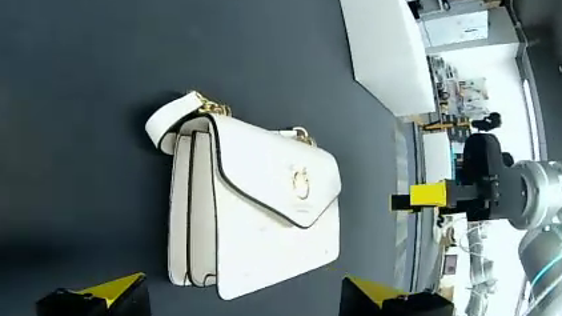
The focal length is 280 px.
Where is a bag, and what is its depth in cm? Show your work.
Position in the image: (253, 191)
Endpoints: (237, 120), (264, 287)
Size in pixels = sqrt((264 - 237)^2 + (287 - 120)^2) = 169 px
Actual size: about 13.7 cm
Depth = focal length * actual size / size in pixels = 280 * 13.7 / 169 = 22.7 cm
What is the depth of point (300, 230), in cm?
26.8
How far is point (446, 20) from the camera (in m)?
2.845
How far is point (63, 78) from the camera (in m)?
0.166
